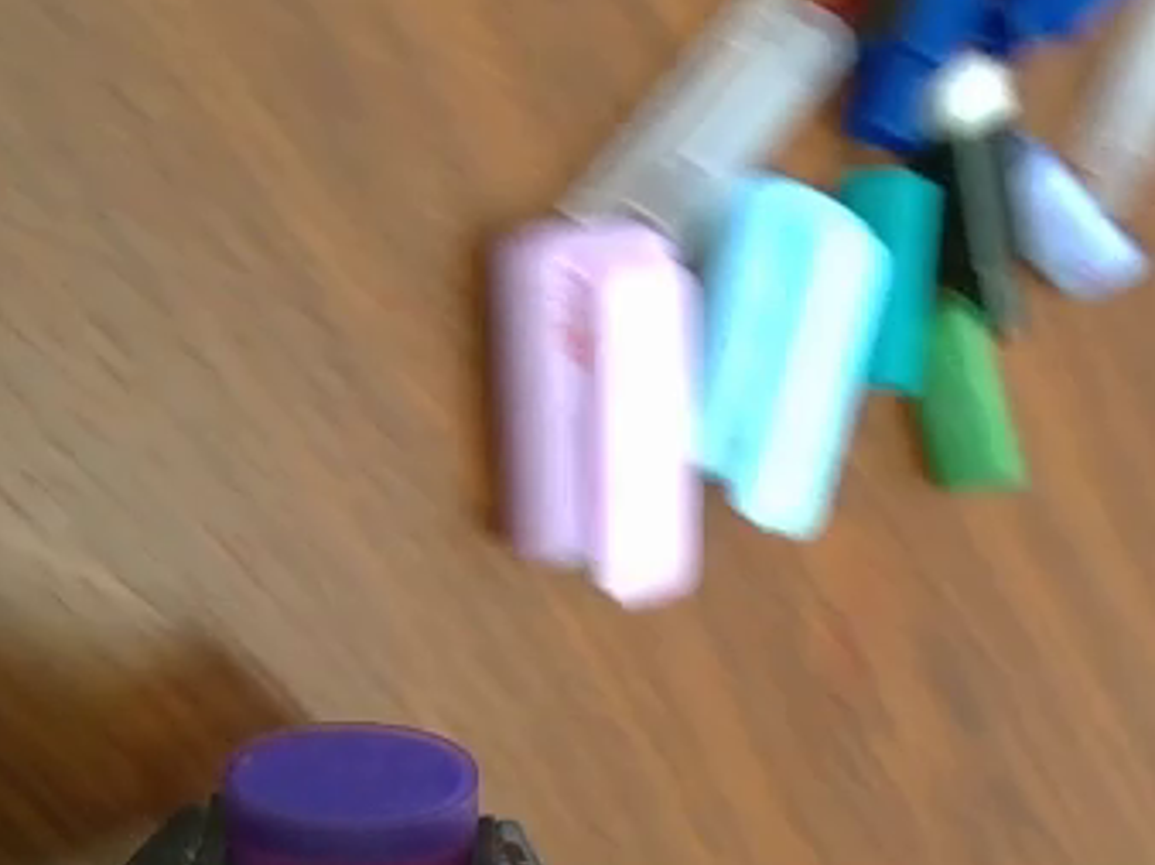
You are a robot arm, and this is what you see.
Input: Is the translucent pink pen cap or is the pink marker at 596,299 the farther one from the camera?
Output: the pink marker
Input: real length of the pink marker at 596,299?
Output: 4.3 cm
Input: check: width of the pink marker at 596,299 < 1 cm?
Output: no
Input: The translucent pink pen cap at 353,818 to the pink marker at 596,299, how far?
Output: 6.7 cm
